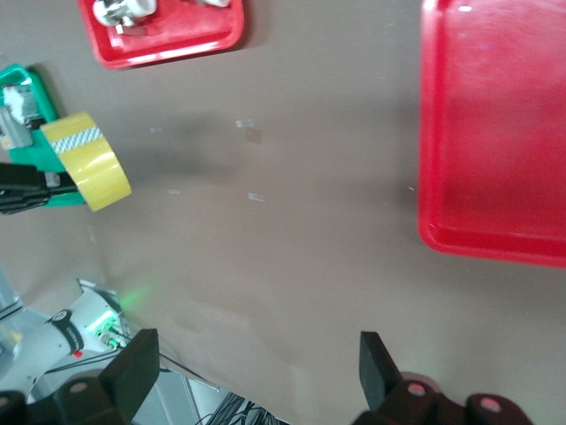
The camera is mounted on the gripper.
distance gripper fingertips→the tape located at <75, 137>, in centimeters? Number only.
31.4

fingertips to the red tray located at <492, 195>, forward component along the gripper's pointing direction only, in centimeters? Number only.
27.5

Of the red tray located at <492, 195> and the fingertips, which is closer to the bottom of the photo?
the fingertips

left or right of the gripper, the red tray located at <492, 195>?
right

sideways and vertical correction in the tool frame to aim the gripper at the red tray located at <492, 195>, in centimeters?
right by 27.7 / up by 5.2

